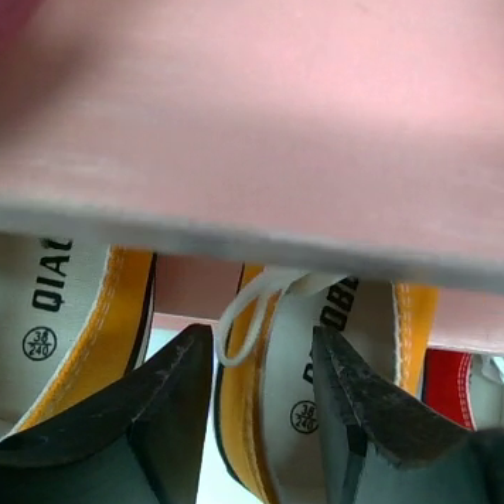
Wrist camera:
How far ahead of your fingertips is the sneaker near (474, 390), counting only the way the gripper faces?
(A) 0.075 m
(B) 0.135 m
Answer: A
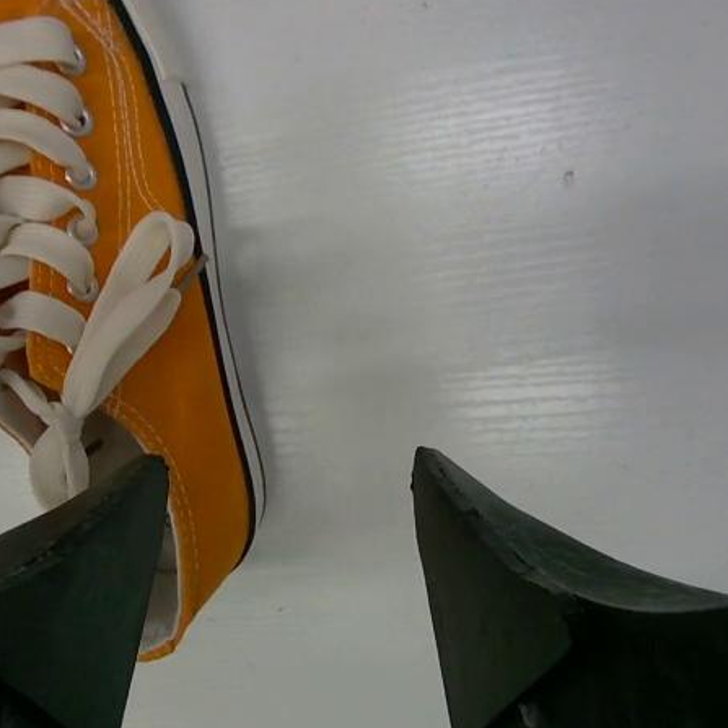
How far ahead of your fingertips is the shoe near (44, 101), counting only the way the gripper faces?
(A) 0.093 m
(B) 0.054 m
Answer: A
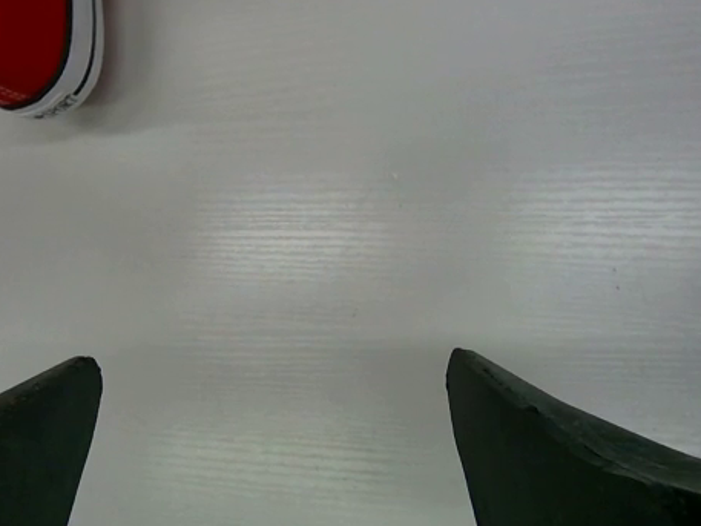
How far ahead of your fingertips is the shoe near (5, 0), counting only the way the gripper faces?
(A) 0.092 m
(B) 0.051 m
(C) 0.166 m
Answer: C
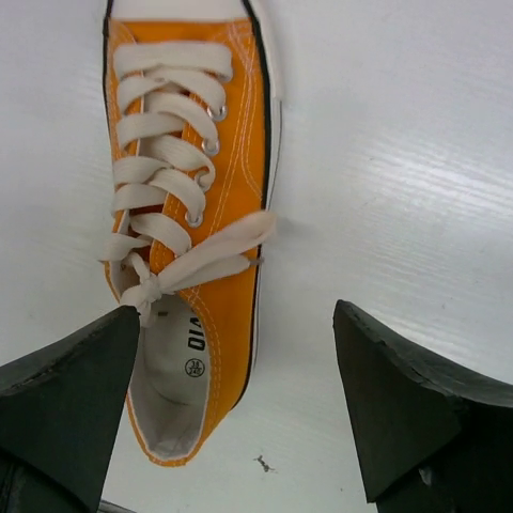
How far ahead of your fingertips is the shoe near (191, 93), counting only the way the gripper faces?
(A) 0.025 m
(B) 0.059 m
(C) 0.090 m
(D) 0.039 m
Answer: C
